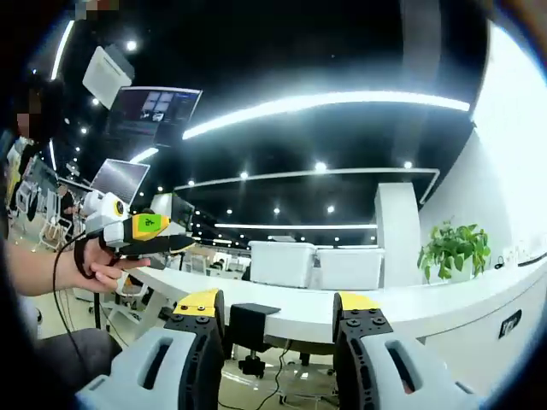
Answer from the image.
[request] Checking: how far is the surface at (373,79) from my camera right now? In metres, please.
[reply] 1.641 m
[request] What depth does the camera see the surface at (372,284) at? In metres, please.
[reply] 0.869 m
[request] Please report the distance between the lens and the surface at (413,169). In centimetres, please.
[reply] 264.1 cm
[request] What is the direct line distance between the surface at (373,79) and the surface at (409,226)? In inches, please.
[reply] 93.5 in
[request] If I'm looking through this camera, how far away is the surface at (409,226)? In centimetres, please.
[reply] 252.4 cm
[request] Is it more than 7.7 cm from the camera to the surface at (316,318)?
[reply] yes
